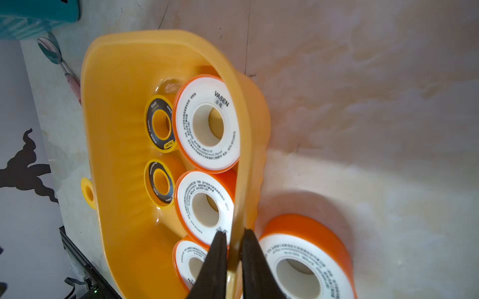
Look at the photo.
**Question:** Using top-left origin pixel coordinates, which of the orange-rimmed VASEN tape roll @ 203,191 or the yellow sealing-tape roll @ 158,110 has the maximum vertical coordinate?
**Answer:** the orange-rimmed VASEN tape roll

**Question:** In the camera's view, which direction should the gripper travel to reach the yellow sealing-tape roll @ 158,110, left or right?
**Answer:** left

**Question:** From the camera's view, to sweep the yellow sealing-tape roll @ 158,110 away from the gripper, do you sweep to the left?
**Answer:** yes

